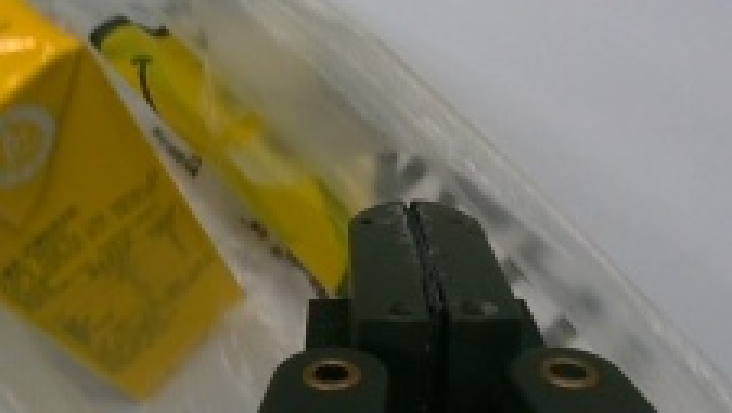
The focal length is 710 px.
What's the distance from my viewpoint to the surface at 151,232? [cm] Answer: about 14.9 centimeters
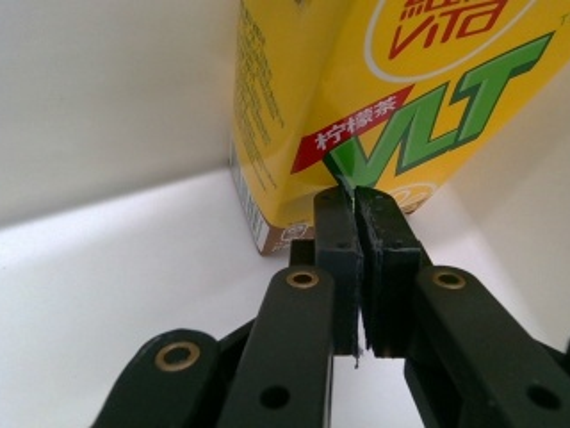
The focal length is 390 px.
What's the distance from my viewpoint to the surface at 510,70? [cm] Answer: about 7.9 centimeters
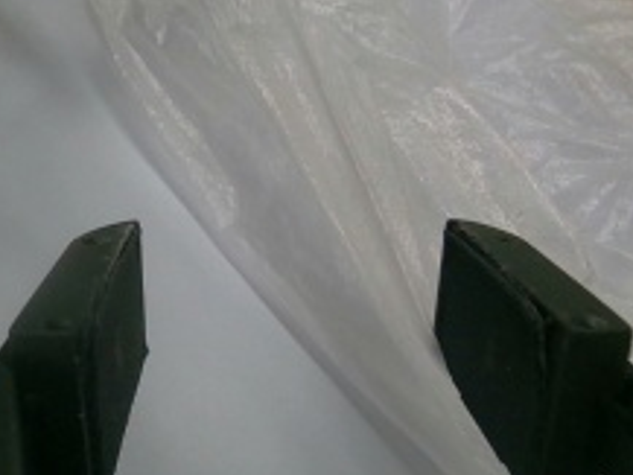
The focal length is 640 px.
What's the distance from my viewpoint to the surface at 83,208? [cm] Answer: about 19.5 centimeters
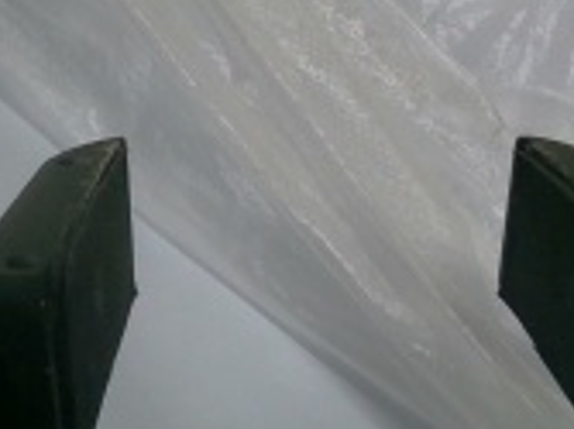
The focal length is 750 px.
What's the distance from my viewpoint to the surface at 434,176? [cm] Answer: about 15.6 centimeters
